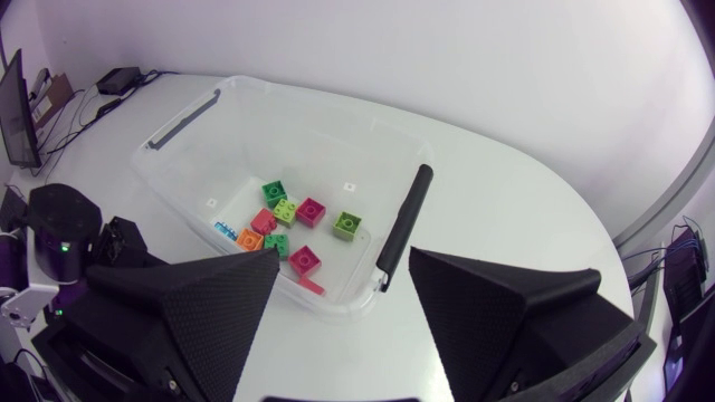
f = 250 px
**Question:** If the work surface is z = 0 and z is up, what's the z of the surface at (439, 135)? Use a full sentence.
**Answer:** The surface at (439, 135) is 0.0 cm above the work surface.

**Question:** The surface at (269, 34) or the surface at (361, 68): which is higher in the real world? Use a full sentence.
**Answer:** Of the surface at (269, 34) and the surface at (361, 68), the surface at (269, 34) is higher.

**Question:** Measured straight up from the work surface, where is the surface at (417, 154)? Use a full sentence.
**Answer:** Measured up from the work surface, the surface at (417, 154) is at 17.3 cm.

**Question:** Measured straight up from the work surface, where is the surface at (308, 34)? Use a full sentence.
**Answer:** The surface at (308, 34) is 14.2 cm above the work surface.

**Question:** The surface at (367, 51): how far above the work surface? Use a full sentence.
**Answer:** Measured up from the work surface, the surface at (367, 51) is at 12.2 cm.

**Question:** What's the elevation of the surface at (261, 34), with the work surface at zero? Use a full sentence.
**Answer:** Measured up from the work surface, the surface at (261, 34) is at 13.4 cm.

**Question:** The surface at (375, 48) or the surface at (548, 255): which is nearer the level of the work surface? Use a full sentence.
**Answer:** Of the surface at (375, 48) and the surface at (548, 255), the surface at (548, 255) is lower.

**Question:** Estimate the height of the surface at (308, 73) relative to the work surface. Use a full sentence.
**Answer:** The surface at (308, 73) is 3.5 cm above the work surface.

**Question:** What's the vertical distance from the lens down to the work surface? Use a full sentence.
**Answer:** The camera is 33.4 cm above the work surface.

